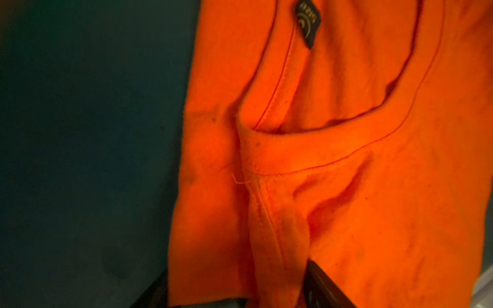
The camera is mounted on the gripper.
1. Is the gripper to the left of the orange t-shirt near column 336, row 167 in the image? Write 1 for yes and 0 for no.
1
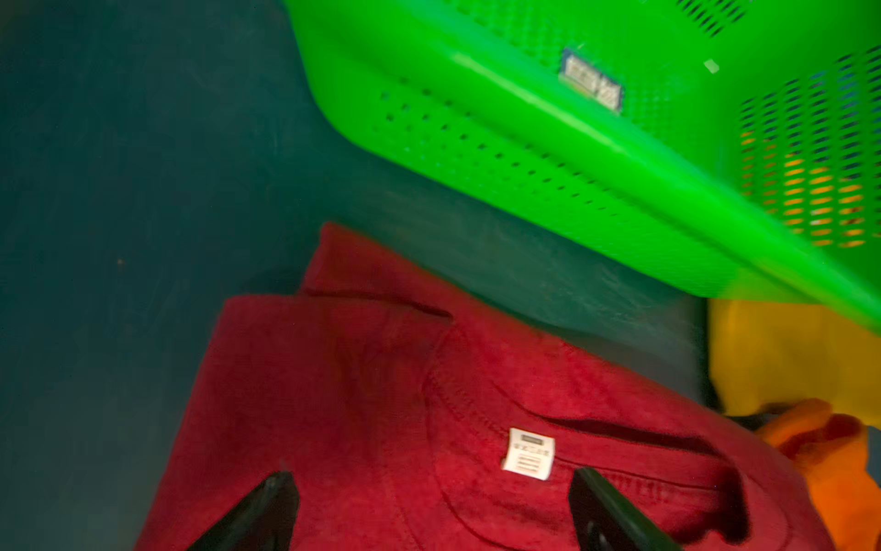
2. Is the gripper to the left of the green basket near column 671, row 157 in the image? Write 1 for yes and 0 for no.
1
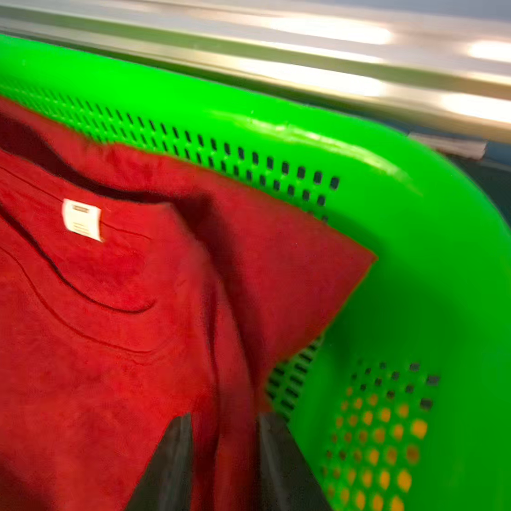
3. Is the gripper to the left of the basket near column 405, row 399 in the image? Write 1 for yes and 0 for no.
1
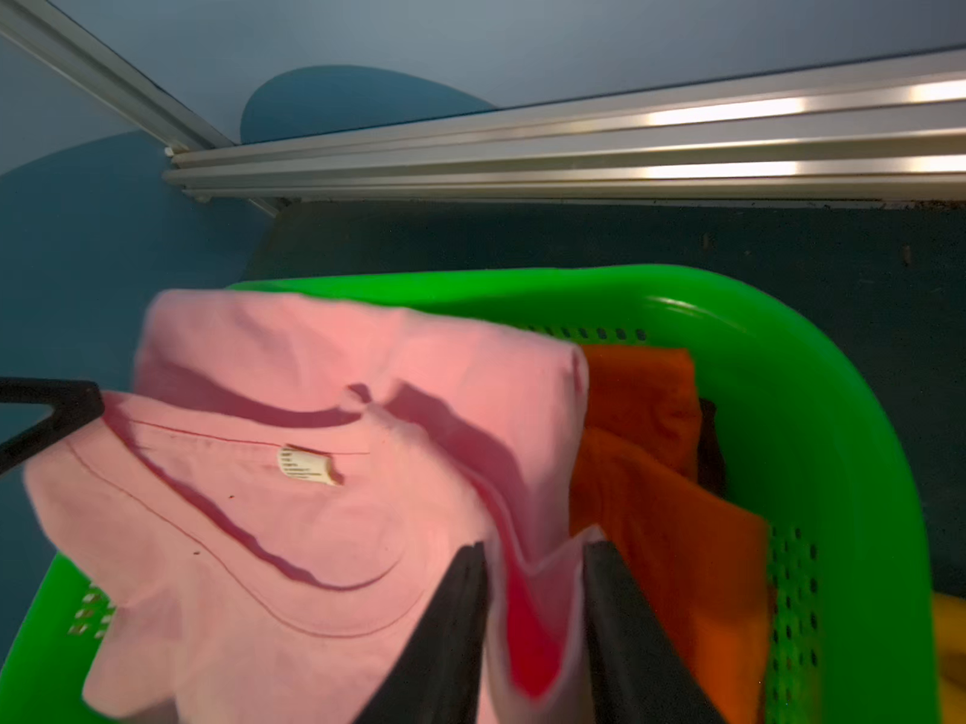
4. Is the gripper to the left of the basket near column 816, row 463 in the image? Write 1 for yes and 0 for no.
1
